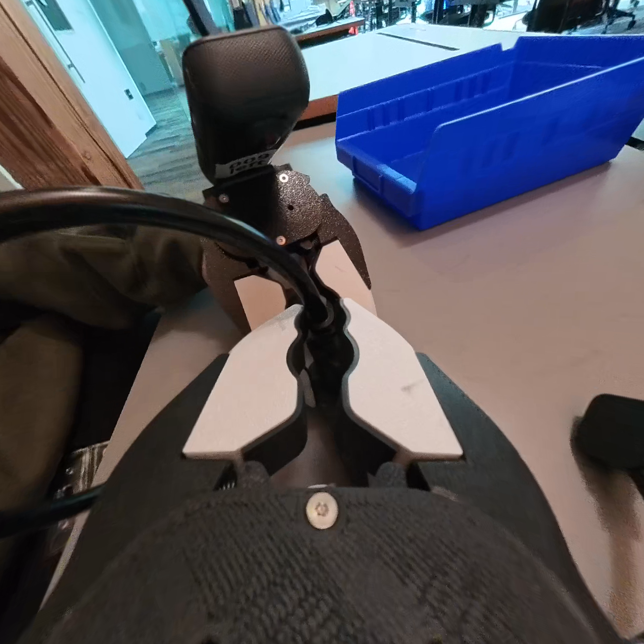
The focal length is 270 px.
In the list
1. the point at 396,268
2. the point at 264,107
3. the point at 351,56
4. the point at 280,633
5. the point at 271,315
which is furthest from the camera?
the point at 351,56

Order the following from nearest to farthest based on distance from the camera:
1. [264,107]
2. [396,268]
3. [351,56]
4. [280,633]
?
[280,633]
[264,107]
[396,268]
[351,56]

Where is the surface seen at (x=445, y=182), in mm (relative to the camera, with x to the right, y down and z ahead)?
(119, -135, 261)

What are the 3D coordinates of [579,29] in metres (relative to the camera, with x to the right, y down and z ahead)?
(3.127, -3.560, 3.286)

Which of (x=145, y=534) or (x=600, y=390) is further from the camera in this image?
(x=600, y=390)

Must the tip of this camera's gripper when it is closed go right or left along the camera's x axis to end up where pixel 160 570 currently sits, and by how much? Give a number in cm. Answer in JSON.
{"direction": "left", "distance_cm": 2.6}

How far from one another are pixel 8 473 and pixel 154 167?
393.7 centimetres

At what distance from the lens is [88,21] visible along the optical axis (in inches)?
129.92

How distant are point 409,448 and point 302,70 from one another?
130 mm

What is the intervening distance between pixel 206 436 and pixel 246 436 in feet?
0.033

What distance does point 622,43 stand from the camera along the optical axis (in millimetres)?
290

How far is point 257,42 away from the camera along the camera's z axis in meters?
0.093

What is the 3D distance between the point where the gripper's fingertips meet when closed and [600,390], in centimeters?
18.2

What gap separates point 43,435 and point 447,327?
0.340 metres

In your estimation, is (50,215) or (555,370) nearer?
(50,215)

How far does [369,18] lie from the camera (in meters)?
4.474

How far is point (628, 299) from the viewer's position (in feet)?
0.671

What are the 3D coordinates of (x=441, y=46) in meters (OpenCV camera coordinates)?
(0.333, -0.769, 0.754)

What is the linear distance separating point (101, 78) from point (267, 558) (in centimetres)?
526.8

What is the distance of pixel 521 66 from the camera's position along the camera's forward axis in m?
0.385

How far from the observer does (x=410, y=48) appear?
815 mm

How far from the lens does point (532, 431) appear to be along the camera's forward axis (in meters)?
0.160

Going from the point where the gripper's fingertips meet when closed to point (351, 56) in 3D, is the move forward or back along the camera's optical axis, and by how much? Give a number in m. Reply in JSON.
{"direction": "forward", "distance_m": 0.780}

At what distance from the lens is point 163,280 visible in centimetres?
25.2

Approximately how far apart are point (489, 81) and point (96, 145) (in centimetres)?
84.5

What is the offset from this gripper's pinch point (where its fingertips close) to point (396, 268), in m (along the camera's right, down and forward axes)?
(0.075, -0.046, 0.126)

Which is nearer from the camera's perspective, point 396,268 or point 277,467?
point 277,467
